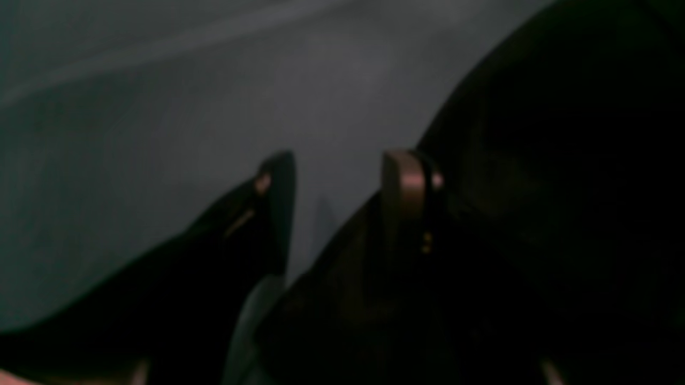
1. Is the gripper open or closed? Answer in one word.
Open
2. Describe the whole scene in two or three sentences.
The photo is very dark and blurry. A dull grey-green surface with a faint pale line across it fills the upper left, and a nearly black area covers much of the right and bottom. Two dark gripper fingers reach in toward the middle.
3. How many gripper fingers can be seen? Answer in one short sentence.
Two gripper fingers can be seen.
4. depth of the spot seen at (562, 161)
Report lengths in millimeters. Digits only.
120
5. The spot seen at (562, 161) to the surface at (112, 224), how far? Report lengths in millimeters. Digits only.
204
